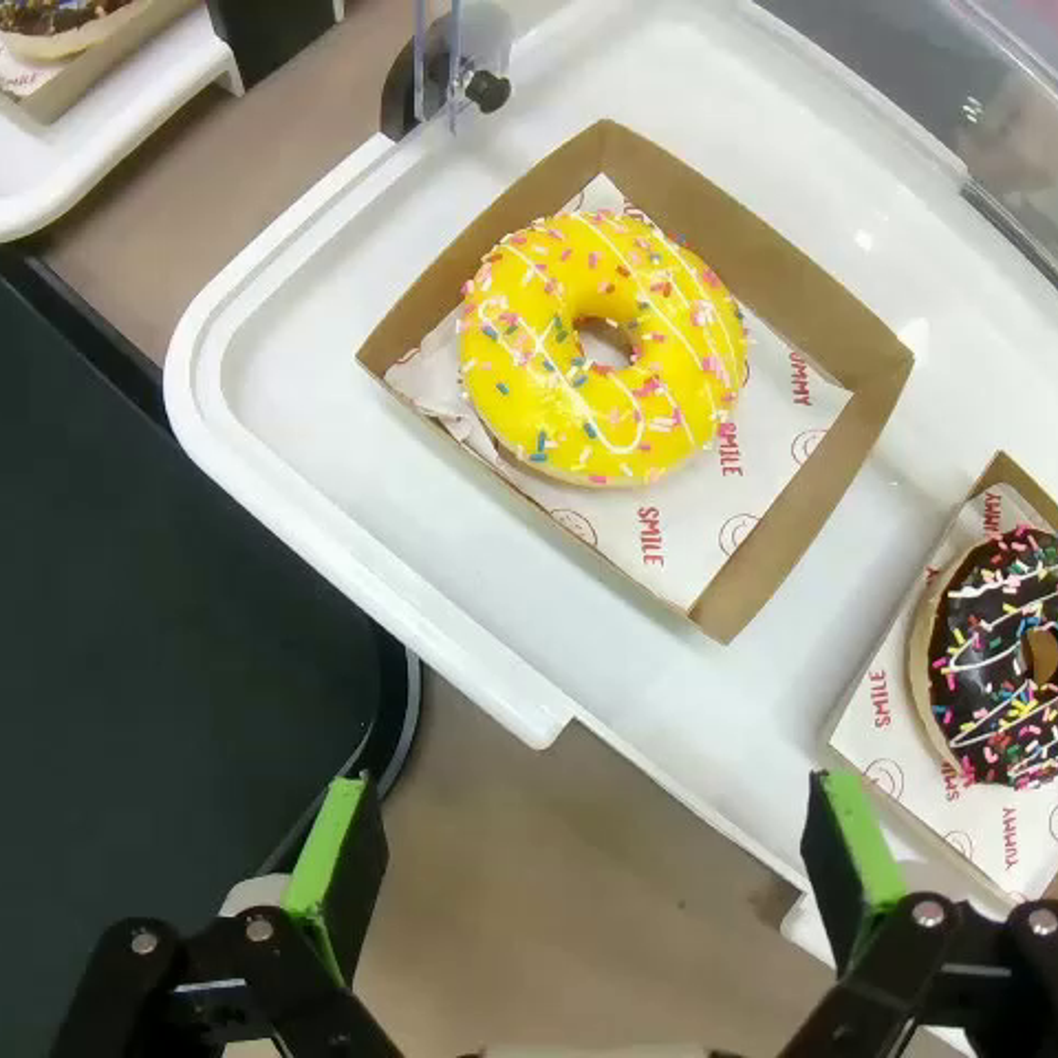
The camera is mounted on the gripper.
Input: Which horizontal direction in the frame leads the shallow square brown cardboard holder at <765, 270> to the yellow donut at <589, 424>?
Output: left
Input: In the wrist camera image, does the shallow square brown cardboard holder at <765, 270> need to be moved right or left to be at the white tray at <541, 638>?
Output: left
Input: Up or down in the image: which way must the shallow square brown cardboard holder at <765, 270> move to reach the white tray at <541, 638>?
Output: down
